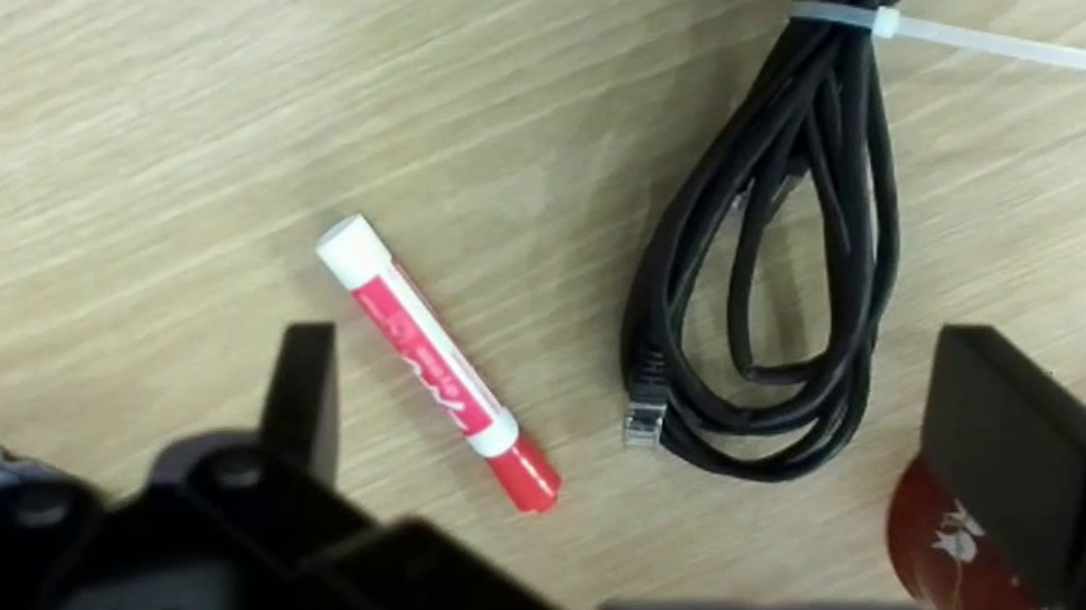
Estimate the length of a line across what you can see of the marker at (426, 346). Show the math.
Real size ≈ 12.2 cm
Opposite edges: (335, 228), (550, 507)
Apparent size = sqrt((550 - 335)^2 + (507 - 228)^2) = 352 px
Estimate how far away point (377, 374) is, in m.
0.37
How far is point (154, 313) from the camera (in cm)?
36.4
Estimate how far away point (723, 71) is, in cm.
34.6
